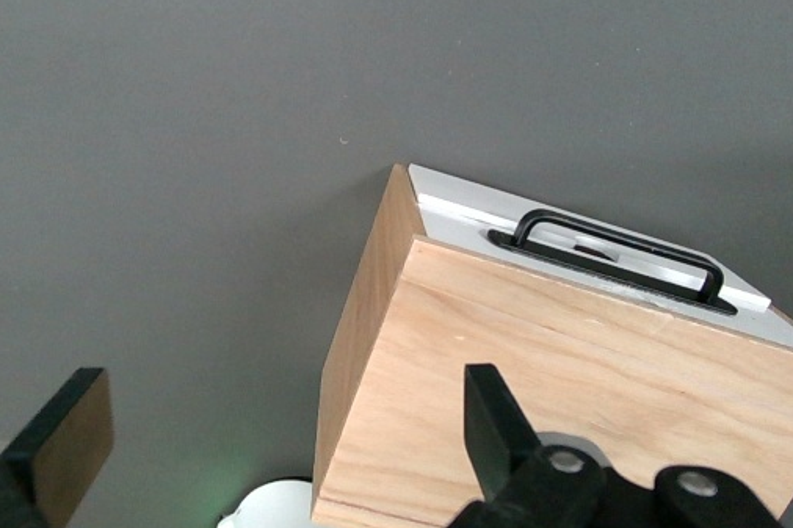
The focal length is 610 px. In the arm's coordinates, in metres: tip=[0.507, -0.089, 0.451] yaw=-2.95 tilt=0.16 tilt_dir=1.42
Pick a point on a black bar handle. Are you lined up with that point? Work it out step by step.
Black bar handle: pixel (707, 293)
Going straight down, the gripper lands at: (341, 129)
Gap right in the image ≈ 0.288 m
Gap up in the image ≈ -0.108 m
Image right, in the arm's axes = (cos(yaw), sin(yaw)) = (cos(-2.95), sin(-2.95)) = (-0.982, -0.190)
Image up, in the arm's axes = (-sin(yaw), cos(yaw)) = (0.190, -0.982)
Move = gap right × image right + gap up × image up = 0.288 × (-0.982, -0.190) + (-0.108) × (0.190, -0.982) = (-0.303, 0.051) m
Goal = tip + move = (0.507, -0.089) + (-0.303, 0.051) = (0.204, -0.038) m
Length of the move = √((-0.303)² + 0.051²) = 0.307 m
Lined up (within 0.02 m)? 0.307 ≥ 0.02, so no
